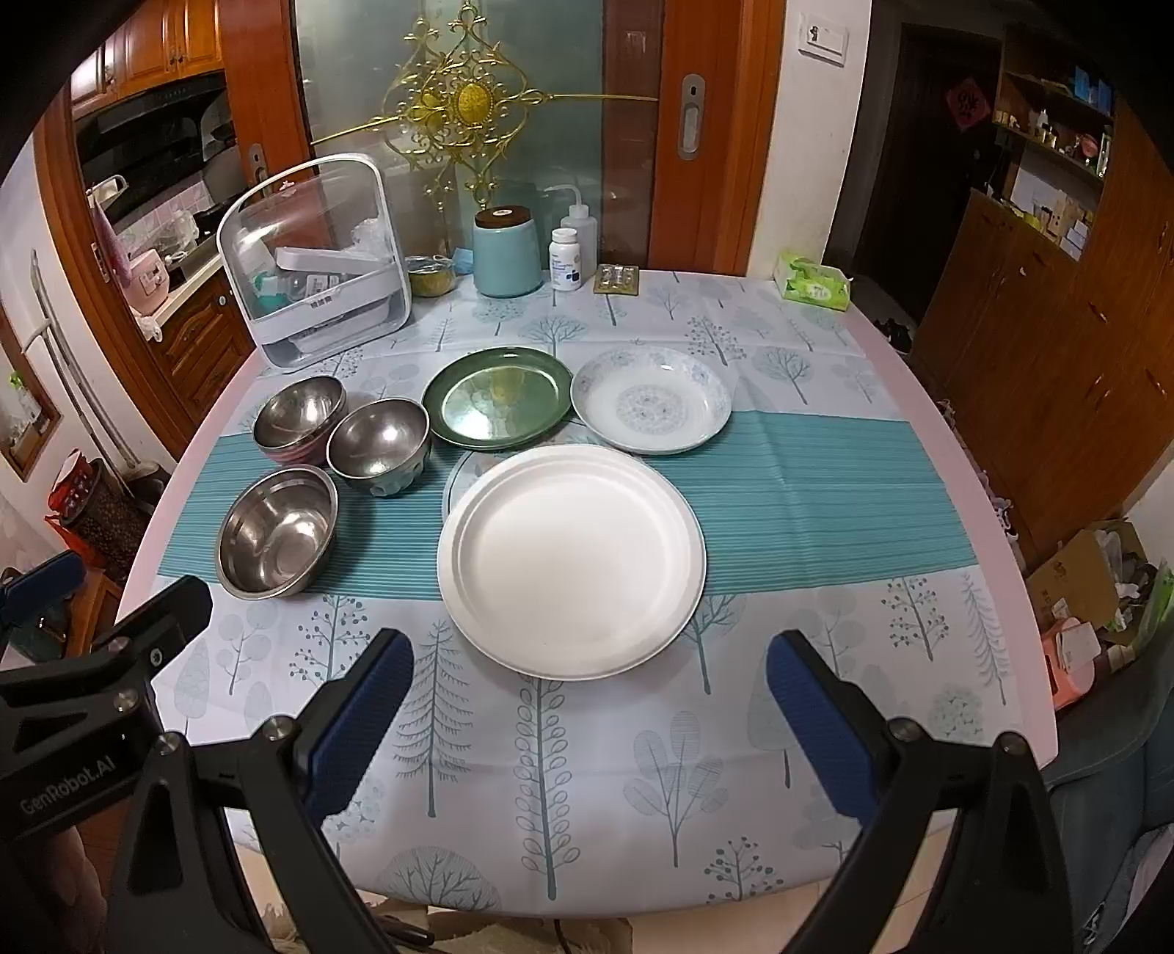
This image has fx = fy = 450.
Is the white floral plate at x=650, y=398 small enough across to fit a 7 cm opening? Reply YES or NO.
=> NO
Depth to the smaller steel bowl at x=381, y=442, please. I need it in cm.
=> 42.3 cm
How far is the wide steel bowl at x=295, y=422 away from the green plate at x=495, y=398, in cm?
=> 24.4 cm
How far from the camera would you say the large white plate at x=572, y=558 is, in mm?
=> 386 mm
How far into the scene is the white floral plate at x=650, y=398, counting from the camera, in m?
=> 0.505 m
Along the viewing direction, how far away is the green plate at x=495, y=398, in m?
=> 0.496 m
